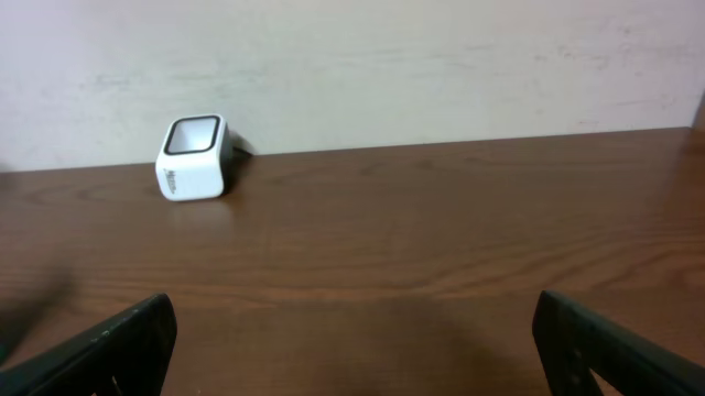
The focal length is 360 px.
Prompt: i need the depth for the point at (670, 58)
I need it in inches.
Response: 21.9 in

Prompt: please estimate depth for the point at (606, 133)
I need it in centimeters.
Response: 61.0 cm

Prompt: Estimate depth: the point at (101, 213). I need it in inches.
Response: 19.5 in

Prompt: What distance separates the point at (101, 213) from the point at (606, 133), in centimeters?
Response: 80.8 cm

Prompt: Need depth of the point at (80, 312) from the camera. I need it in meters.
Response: 0.336 m

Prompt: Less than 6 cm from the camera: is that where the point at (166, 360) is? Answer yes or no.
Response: no

